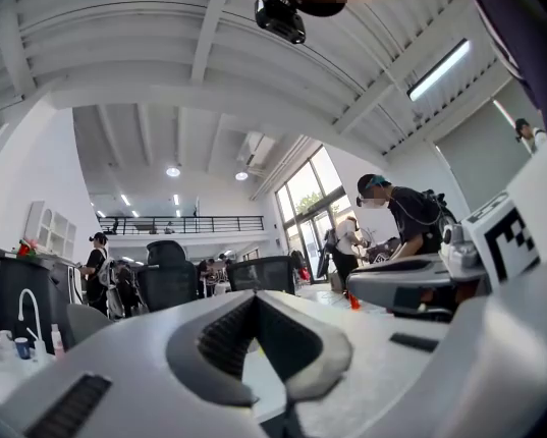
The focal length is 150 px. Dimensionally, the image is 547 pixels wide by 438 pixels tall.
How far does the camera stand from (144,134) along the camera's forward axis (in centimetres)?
353.0

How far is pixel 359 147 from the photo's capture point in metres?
2.201

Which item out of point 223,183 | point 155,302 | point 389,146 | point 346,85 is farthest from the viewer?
point 223,183

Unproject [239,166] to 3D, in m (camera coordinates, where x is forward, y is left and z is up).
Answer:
(6.126, 1.383, 2.205)

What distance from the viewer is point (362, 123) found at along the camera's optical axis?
200.8cm

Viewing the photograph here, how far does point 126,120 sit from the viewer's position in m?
2.887

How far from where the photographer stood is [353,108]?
5.404 feet

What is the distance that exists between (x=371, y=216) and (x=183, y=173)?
6.554 m

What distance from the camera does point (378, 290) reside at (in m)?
0.120

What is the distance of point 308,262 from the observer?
548.4 centimetres

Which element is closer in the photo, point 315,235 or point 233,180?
point 315,235

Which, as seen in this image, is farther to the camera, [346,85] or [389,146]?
[389,146]

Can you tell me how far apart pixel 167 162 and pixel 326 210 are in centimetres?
623.7

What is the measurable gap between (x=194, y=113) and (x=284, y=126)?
3982 mm

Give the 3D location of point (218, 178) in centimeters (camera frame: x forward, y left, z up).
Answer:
(637.6, 240.6, 178.5)

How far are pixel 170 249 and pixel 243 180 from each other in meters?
6.673

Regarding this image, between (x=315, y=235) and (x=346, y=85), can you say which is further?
(x=315, y=235)

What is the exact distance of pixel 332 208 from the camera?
4.663 meters

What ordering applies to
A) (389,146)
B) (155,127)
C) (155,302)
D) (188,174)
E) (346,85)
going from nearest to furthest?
(155,302) < (346,85) < (389,146) < (155,127) < (188,174)

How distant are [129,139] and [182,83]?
4.975 metres

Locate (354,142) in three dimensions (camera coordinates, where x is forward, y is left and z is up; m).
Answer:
(2.133, -1.286, 1.180)

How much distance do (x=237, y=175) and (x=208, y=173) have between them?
4.733 ft

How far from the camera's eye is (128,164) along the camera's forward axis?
425.7 cm
